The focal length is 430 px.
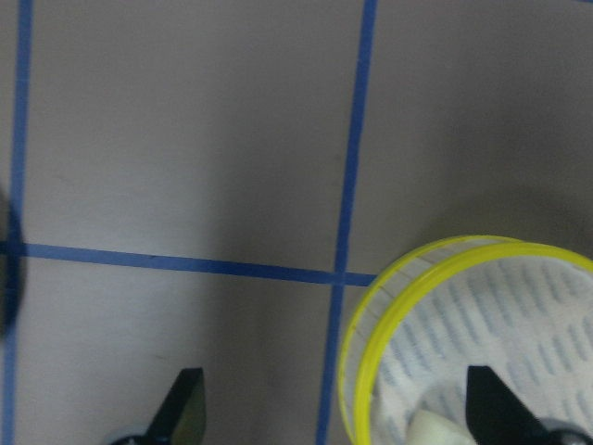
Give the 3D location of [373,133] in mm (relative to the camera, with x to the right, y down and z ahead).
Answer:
(60, -72, 350)

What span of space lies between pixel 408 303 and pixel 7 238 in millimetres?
314

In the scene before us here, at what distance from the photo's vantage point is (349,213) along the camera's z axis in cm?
35.5

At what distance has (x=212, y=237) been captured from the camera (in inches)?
13.84

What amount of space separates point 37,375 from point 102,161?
0.608 feet

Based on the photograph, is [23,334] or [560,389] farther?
[23,334]

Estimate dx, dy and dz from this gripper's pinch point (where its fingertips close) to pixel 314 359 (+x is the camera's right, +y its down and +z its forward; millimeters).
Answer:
(0, 59, 206)

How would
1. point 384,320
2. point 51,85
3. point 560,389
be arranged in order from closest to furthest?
point 384,320 → point 560,389 → point 51,85

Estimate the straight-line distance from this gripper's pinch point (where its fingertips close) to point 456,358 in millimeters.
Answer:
189

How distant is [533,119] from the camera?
0.354 m

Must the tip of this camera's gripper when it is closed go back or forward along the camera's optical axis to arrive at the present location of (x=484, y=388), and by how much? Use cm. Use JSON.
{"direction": "back", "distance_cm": 2.8}

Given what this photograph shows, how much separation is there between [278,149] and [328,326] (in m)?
0.154

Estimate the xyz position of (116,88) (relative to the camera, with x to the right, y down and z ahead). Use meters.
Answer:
(-0.145, -0.105, 0.337)

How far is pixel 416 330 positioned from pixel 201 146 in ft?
0.713

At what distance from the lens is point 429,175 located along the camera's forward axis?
0.355 m

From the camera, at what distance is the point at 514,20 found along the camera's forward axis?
34.5 centimetres

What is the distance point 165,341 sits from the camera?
0.357 m

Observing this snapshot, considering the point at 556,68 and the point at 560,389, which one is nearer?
the point at 560,389

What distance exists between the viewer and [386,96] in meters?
0.347

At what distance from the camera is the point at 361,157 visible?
1.152 feet

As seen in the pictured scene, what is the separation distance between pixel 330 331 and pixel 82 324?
0.204m

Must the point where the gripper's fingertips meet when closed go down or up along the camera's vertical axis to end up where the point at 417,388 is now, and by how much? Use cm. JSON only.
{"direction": "down", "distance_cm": 6.4}

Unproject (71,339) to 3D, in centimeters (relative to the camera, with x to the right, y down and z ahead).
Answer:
(-18.7, 9.7, 35.0)

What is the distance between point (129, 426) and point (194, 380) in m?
0.270

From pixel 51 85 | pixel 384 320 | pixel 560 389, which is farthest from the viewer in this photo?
pixel 51 85

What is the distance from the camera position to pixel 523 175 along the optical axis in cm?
35.8
